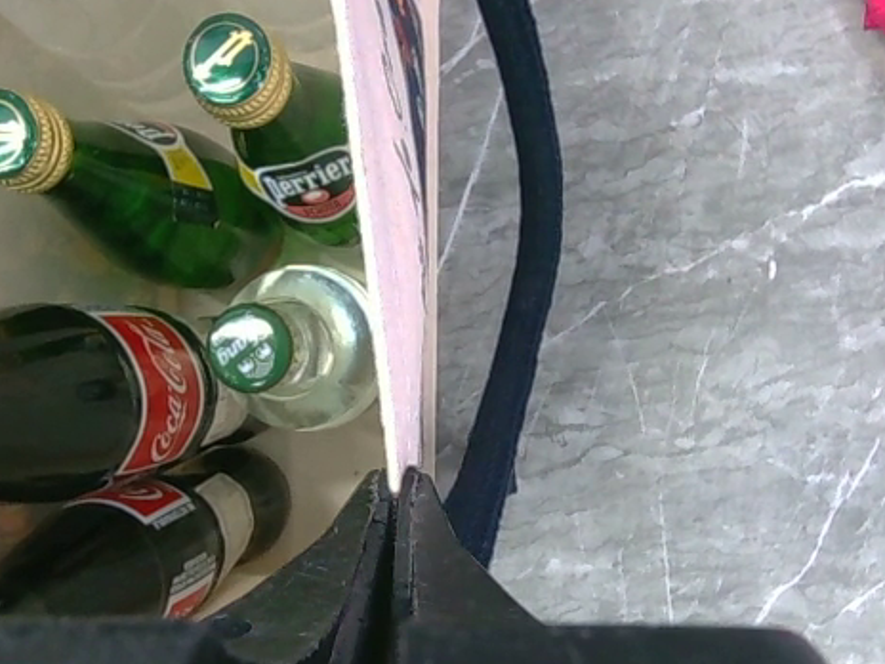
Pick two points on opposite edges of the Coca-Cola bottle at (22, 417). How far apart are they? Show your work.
Actual size ≈ 5.5 cm
Endpoints: (22, 308), (22, 500)
Size in the image = 500 − 308 = 192 px
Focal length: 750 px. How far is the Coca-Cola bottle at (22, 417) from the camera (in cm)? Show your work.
Depth = focal length × actual size / size in the image = 750 × 5.5 / 192 = 21.5 cm
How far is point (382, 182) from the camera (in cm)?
14.3
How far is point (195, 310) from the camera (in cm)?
34.9
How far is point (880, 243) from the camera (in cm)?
36.2
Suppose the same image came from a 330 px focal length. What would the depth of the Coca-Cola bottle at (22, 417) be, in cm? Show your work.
Depth = focal length × actual size / size in the image = 330 × 5.5 / 192 = 9.5 cm
